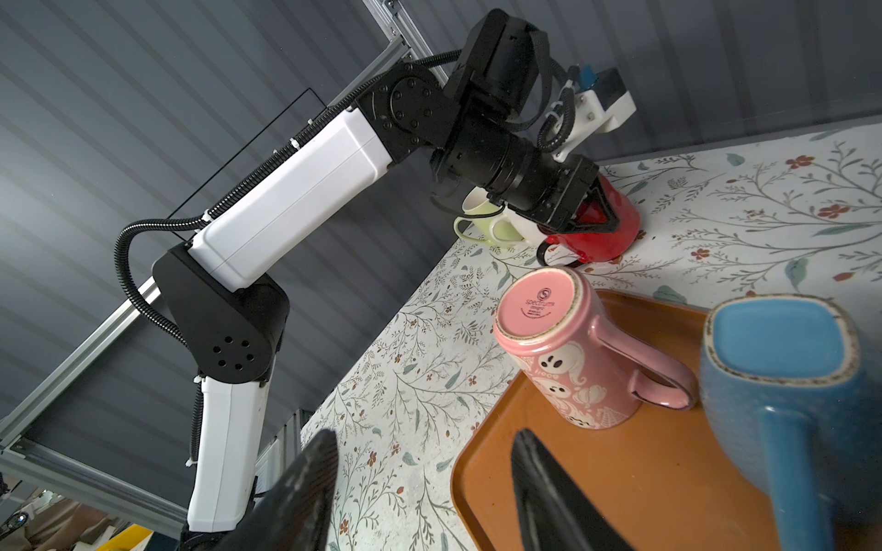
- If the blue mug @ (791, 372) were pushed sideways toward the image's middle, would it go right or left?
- Left.
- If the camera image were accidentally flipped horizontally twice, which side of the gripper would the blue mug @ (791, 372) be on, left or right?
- Right.
